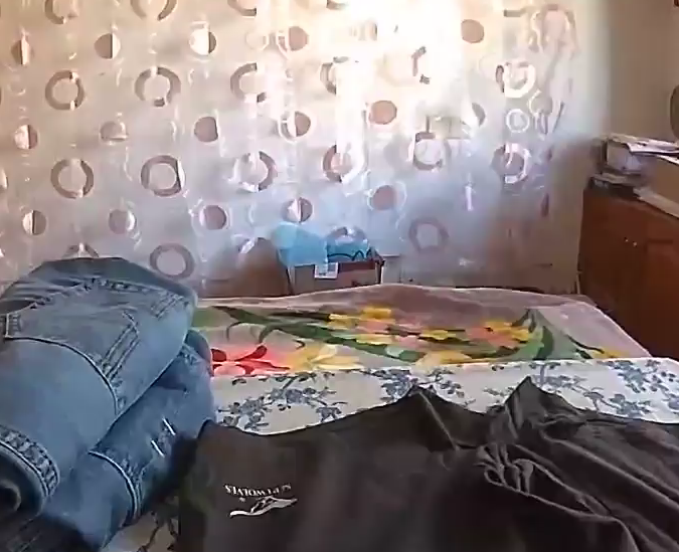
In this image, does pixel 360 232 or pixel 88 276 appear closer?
pixel 88 276

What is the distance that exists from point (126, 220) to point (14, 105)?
2.002ft

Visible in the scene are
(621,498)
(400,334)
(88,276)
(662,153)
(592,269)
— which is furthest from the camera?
(592,269)

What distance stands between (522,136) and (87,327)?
2163mm

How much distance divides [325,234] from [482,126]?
706 mm

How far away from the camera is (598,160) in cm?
232.4

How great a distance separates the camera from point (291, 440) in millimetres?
413

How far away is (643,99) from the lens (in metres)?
2.300

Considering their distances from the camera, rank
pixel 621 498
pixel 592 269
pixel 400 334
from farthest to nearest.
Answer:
pixel 592 269 > pixel 400 334 > pixel 621 498

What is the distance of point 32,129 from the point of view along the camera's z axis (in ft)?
6.507

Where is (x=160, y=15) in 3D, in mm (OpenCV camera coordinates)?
(-592, -931, 1967)

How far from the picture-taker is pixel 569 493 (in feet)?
1.114

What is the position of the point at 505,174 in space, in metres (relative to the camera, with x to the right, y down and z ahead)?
(0.615, -0.399, 2.271)

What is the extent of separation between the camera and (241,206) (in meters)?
2.181

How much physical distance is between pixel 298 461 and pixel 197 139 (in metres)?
1.867

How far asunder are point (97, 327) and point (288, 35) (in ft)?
6.350

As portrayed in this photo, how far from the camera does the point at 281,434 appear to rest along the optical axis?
0.423 m

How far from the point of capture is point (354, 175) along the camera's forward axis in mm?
2230

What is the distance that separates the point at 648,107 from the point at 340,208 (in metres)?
1.361

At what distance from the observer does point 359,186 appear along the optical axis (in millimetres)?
2240

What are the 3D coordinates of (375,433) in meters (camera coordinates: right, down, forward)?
(0.026, 0.110, 0.424)

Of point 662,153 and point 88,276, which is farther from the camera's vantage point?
point 662,153

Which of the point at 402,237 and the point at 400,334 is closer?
the point at 400,334
